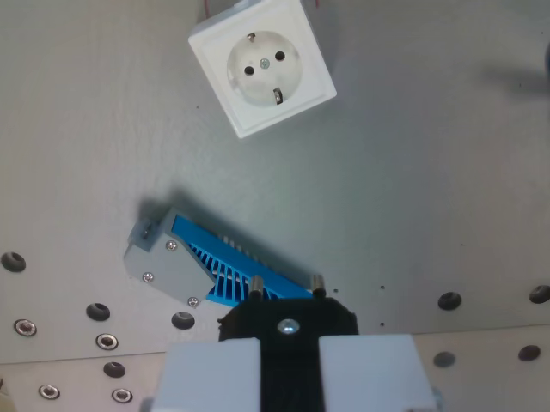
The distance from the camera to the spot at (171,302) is forty-one centimetres.
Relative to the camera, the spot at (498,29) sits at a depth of thirty-two centimetres.
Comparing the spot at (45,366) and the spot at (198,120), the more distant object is the spot at (45,366).
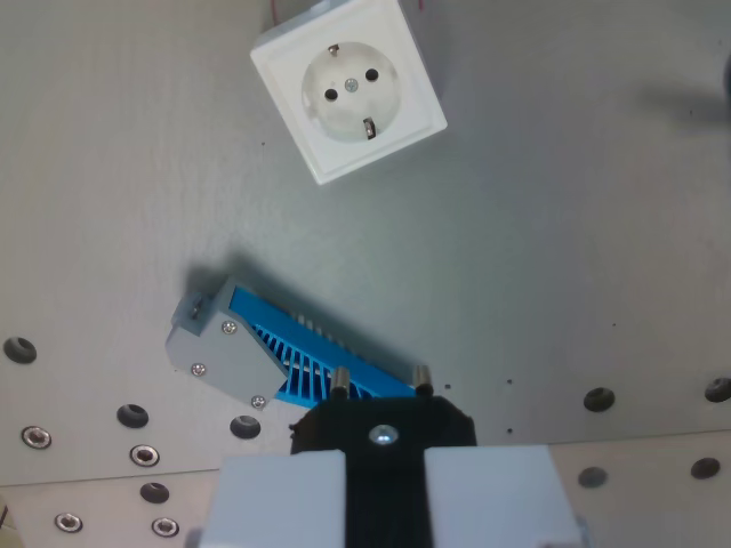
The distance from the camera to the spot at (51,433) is forty-two centimetres.
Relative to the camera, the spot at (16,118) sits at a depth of thirty-three centimetres.
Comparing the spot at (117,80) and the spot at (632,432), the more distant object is the spot at (632,432).
